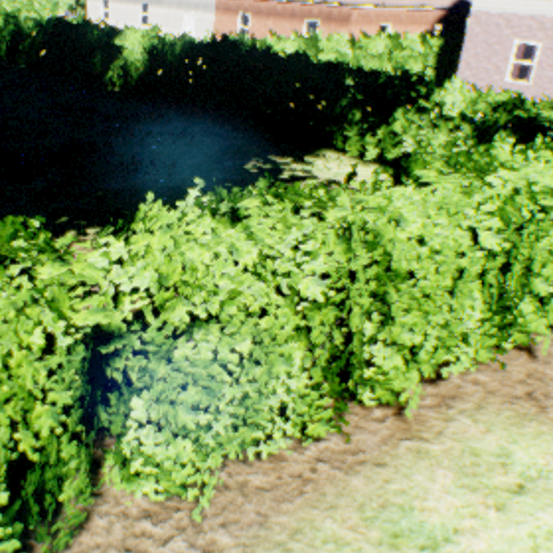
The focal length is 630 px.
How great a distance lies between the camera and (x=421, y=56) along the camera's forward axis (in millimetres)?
29972

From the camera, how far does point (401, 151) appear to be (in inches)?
601

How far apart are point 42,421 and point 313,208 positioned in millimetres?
3342

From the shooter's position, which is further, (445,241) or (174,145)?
(174,145)

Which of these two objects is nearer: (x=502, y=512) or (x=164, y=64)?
(x=502, y=512)

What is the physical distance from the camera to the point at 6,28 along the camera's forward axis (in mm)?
27227

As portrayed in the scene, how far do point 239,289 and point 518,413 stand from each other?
13.3ft

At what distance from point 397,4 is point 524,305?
2861 centimetres

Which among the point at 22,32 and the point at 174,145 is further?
the point at 22,32

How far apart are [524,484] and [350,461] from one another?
155 centimetres

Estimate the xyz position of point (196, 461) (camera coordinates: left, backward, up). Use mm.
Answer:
(723, -5494, -1594)

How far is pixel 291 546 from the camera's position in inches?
202

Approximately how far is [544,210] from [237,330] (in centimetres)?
447

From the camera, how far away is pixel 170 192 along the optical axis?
12.9m

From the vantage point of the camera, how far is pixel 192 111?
2111 cm

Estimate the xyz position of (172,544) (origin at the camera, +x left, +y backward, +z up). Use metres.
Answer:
(0.84, -4.94, -2.08)

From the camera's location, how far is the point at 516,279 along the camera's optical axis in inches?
299

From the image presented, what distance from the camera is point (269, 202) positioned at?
19.1 feet

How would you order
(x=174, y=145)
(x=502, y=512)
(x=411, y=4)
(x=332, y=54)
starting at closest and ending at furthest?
1. (x=502, y=512)
2. (x=174, y=145)
3. (x=332, y=54)
4. (x=411, y=4)

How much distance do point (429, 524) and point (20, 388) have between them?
11.9 feet

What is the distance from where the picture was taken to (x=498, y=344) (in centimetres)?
778

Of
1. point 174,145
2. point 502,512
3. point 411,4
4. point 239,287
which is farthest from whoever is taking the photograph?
point 411,4

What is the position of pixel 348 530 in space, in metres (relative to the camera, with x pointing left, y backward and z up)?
(-0.54, -5.38, -2.06)
